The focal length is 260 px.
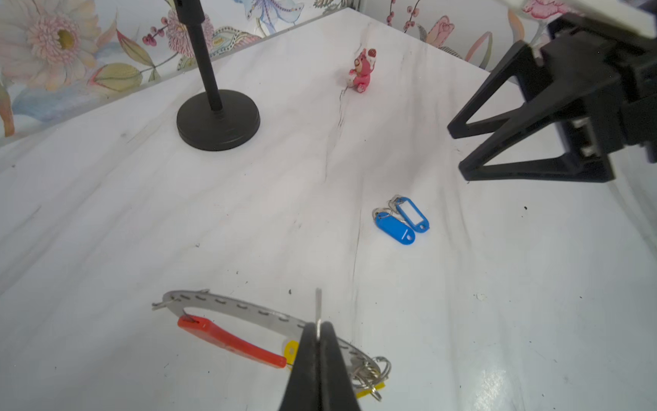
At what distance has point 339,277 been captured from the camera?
269 millimetres

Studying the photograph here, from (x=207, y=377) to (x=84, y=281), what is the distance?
0.487 feet

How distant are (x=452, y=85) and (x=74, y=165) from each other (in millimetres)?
608

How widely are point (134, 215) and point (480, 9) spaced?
73.5 cm

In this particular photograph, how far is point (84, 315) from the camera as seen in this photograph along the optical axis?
22.2 centimetres

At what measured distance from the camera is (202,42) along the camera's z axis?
0.919 feet

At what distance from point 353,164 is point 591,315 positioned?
293mm

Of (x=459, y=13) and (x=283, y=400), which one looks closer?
(x=283, y=400)

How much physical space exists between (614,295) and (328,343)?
37.7cm

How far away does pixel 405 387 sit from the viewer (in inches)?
8.90

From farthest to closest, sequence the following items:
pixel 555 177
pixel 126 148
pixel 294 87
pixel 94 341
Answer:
pixel 294 87 > pixel 126 148 > pixel 94 341 > pixel 555 177

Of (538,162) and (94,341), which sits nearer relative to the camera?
(538,162)

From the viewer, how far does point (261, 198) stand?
12.12 inches

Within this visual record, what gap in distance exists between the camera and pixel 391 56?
20.98 inches

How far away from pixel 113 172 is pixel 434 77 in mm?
549

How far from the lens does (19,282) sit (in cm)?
22.9

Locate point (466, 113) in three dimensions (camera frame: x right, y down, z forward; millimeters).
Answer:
(124, -78, 233)

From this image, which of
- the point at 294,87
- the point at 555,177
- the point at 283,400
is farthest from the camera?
the point at 294,87

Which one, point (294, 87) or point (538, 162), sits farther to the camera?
point (294, 87)

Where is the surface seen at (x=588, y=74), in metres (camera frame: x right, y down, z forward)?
(0.142, -0.067, 0.143)

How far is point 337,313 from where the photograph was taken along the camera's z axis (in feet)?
0.821

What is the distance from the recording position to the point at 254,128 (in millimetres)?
361

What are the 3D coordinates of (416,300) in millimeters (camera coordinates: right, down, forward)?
(87, 88, 266)
